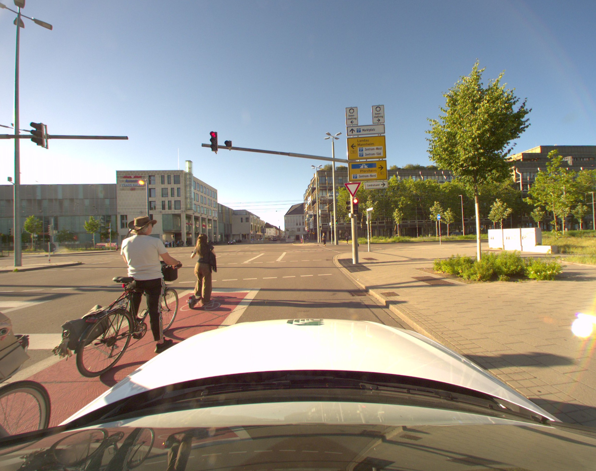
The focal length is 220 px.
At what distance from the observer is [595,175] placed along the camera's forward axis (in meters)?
60.1

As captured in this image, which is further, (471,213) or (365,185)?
(471,213)

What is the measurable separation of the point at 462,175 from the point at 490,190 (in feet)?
246

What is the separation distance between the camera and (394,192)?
58.7 metres

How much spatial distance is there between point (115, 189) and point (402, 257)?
74830mm

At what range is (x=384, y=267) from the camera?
9.39 meters

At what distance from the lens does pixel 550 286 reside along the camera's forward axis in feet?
17.0

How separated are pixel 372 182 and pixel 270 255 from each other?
997 cm

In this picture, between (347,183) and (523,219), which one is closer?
(347,183)

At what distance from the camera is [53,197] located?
59.2 metres

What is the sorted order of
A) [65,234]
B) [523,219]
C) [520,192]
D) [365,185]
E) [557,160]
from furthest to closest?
1. [523,219]
2. [520,192]
3. [65,234]
4. [557,160]
5. [365,185]

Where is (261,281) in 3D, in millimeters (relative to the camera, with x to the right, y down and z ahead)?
(-1375, 1566, 7554)

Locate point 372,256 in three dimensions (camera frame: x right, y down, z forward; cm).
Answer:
(455, 139, 1440)

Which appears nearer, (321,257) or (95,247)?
(321,257)

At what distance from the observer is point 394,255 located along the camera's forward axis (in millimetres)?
14343

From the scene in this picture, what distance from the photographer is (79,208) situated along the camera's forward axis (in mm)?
59678

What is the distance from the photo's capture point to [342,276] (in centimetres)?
801

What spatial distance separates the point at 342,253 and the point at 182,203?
57867mm

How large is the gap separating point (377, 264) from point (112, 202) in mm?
74927

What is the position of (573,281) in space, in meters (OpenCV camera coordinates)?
(6.68, 1.14, 5.49)

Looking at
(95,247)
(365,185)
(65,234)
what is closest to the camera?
(365,185)

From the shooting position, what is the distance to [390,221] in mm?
67745

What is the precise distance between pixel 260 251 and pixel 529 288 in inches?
748
